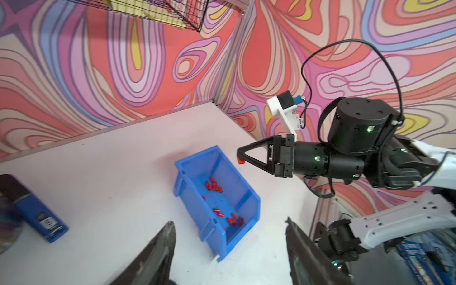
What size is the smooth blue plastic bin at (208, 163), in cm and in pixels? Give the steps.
True size ≈ 24.8 cm
Edge pixels: (182, 159), (243, 235)
Apparent size = √((243 - 182)² + (235 - 159)²) = 97 px
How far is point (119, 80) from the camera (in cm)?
50.7
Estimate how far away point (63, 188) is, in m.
0.384
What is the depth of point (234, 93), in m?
0.906
